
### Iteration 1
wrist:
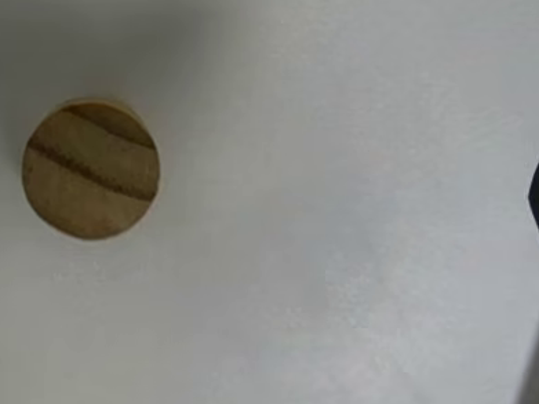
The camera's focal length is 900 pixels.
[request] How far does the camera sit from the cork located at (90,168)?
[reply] The depth is 8.0 inches.

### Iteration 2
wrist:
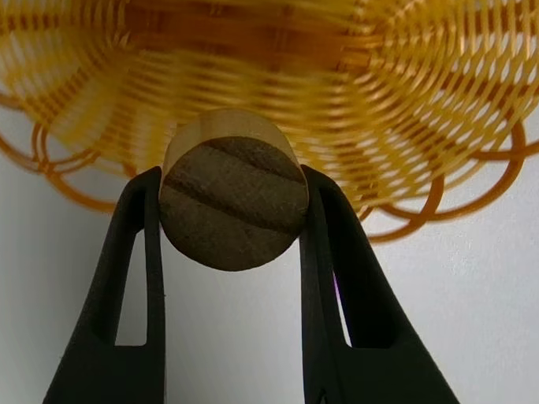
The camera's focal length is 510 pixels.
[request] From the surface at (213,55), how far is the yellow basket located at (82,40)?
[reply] I'd say 1.9 inches.
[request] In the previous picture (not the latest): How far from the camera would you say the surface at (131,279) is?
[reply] Around 9.1 inches.
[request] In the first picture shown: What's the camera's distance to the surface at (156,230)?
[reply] Around 9.1 inches.
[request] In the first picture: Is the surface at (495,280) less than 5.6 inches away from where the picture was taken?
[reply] No
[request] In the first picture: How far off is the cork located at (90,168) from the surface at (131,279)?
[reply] approx 1.6 inches
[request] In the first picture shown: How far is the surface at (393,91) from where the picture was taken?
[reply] Depth: 9.3 inches.
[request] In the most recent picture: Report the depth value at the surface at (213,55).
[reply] 7.3 inches from the camera.
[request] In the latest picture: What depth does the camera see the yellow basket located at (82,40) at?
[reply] It's about 6.9 inches away.
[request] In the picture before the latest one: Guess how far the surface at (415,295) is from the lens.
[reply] That's 9.6 inches.
